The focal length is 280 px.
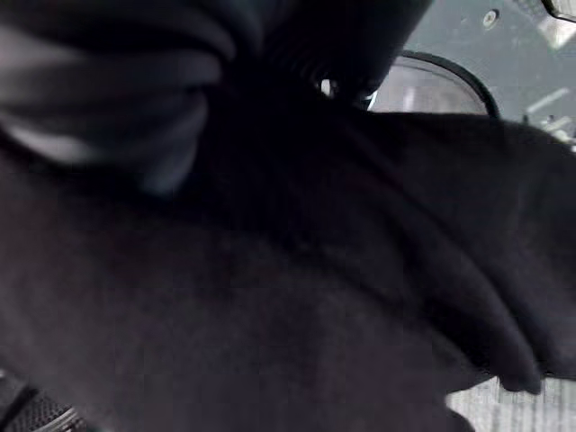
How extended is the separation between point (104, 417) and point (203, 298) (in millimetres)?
35

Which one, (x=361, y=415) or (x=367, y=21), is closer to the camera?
(x=361, y=415)

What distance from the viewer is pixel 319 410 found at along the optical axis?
62mm

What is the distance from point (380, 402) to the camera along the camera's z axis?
6.5cm

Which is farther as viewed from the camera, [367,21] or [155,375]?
[367,21]

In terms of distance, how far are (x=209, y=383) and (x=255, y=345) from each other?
0.013m

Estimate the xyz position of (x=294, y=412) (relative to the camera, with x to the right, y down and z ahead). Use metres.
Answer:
(0.003, 0.039, 0.061)

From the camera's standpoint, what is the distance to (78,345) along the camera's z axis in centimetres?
6.5

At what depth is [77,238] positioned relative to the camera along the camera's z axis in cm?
6.7

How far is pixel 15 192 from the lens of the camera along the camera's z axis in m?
0.066

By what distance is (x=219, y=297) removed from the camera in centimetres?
6.8

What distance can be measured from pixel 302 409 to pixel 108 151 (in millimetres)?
73

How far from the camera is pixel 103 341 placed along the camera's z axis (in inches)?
2.54

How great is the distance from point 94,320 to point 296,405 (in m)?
0.049

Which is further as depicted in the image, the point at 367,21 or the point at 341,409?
the point at 367,21

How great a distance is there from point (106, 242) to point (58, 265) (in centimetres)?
1.1

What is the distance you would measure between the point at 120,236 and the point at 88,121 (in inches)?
1.04

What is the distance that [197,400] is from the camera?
6.1 centimetres

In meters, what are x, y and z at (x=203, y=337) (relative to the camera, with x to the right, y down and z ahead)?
(-0.018, 0.024, 0.066)

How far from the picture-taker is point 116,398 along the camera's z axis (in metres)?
0.064

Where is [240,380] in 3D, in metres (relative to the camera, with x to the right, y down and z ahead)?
(-0.009, 0.033, 0.063)
